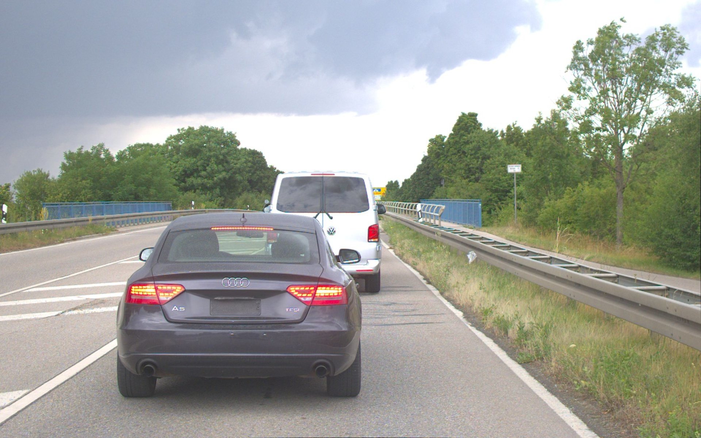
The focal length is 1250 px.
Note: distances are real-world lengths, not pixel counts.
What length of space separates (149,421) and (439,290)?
12.5m

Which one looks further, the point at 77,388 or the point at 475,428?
the point at 77,388

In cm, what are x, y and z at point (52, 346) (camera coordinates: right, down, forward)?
(-301, 134, 1272)

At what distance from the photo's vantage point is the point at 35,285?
70.0 ft

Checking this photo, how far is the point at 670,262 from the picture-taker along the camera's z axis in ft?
89.9

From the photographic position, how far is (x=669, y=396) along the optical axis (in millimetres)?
8561

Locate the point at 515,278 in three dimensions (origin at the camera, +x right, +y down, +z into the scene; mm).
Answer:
(2516, 960, 18844)

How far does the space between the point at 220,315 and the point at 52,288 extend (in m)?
12.7

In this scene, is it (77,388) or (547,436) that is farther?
(77,388)

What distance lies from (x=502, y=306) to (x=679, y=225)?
12.1m

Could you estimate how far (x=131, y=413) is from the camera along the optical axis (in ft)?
29.3

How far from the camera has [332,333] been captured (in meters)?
8.50

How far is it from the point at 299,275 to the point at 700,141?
17.3 m

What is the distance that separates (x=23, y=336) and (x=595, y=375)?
6.86 m

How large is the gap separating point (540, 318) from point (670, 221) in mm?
13891

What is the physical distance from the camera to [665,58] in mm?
35402

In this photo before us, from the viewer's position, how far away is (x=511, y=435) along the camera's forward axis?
812 cm

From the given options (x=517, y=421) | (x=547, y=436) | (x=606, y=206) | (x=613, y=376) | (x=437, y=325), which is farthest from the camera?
(x=606, y=206)

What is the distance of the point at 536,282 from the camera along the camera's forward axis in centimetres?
1828

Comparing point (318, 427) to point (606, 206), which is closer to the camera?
point (318, 427)

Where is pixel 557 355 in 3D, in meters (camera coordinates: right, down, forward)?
(1.88, 1.26, 11.21)

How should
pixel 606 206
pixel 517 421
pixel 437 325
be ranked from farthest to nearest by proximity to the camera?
pixel 606 206 → pixel 437 325 → pixel 517 421

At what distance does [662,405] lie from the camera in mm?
8330
